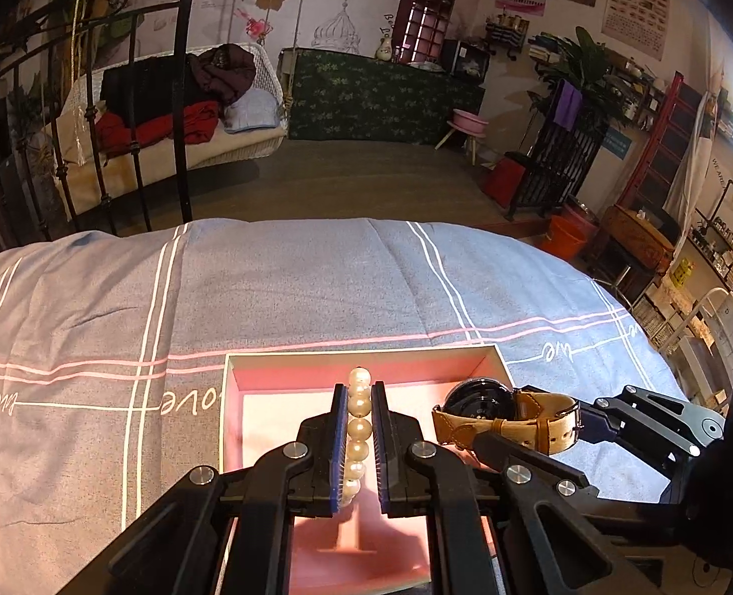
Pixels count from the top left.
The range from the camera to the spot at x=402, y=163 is 6.9 ft.
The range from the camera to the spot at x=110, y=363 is 0.7 ft.
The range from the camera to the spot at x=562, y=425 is 0.3 ft.
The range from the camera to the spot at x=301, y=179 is 5.3 ft.
